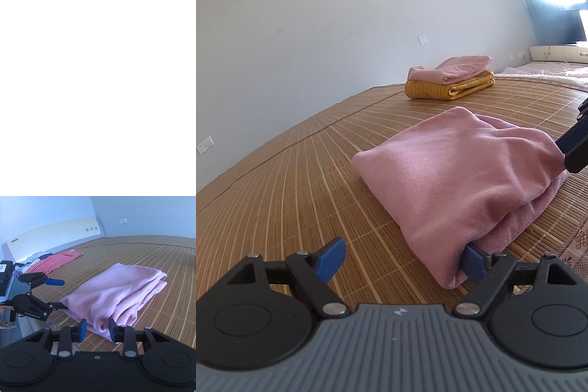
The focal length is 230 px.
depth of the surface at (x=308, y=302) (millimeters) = 66
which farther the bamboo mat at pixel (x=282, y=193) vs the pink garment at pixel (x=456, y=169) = bamboo mat
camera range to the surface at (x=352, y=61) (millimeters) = 1581
